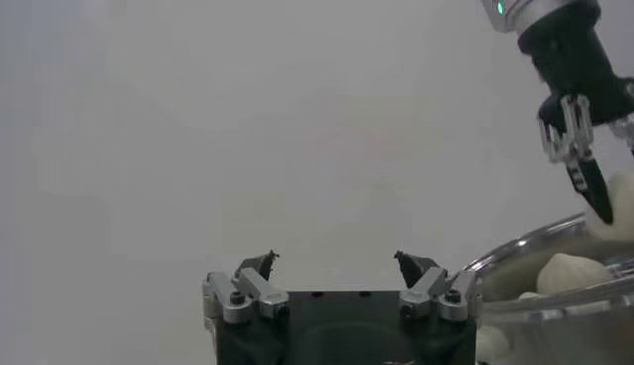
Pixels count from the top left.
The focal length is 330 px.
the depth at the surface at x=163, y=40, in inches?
25.3
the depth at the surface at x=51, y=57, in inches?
24.3
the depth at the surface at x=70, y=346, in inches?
22.8
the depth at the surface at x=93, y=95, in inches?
24.5
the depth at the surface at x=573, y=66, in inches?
10.8
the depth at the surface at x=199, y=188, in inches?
24.6
